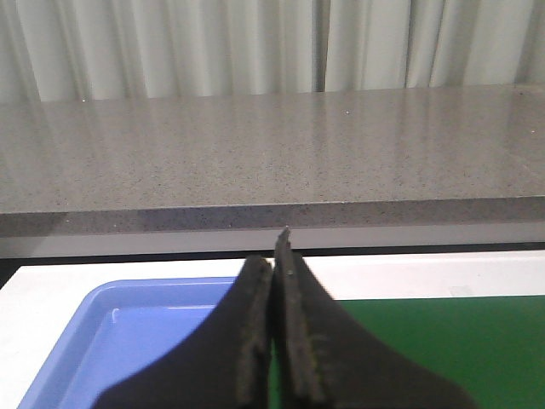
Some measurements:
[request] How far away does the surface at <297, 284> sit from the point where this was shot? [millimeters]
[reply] About 92 millimeters.
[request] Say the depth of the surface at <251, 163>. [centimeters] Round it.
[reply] About 72 centimeters.
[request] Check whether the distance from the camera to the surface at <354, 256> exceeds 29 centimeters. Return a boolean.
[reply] True
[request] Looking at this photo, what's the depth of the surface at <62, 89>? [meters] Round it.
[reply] About 1.13 meters.
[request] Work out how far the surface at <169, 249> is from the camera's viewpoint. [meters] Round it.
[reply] About 0.63 meters.
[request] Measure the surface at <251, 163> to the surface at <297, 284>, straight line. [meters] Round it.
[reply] About 0.63 meters.
